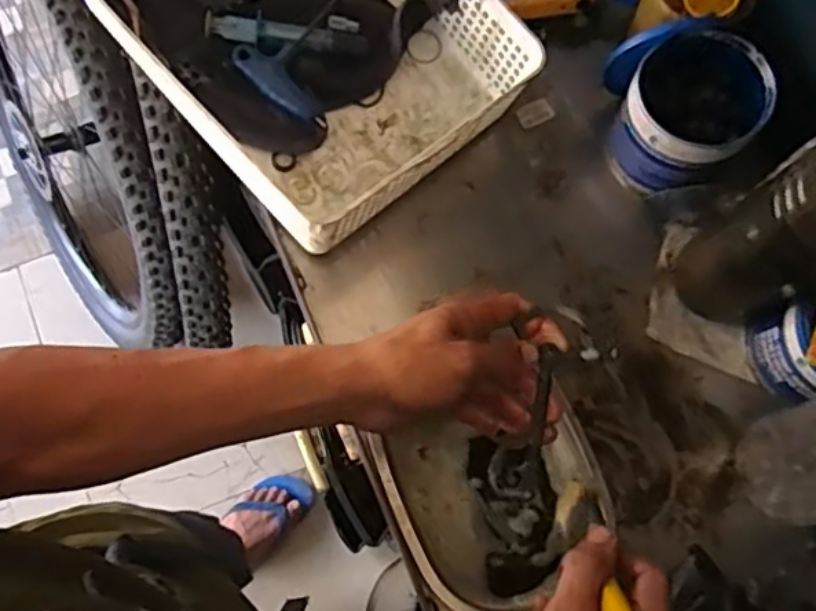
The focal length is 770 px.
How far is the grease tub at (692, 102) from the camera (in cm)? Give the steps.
Endpoints: (617, 112), (774, 112)
Physical size ~ 12.7 cm
Size in pixels = 774 - 617 = 157 px
Distance from the camera = focal length * physical size / size in pixels = 770 * 12.7 / 157 = 62.3 cm
